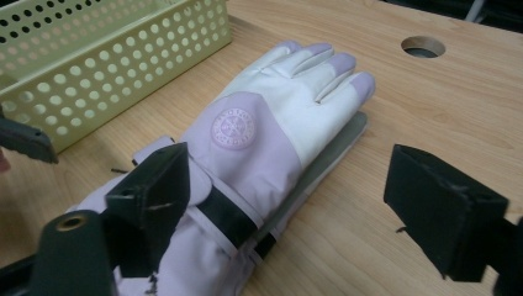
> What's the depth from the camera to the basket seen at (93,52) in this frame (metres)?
about 0.252 metres
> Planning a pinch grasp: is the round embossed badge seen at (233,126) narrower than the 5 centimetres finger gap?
yes
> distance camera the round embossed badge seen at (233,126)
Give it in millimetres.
about 172 millimetres
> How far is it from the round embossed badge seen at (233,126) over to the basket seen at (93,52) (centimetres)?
about 18.0 centimetres
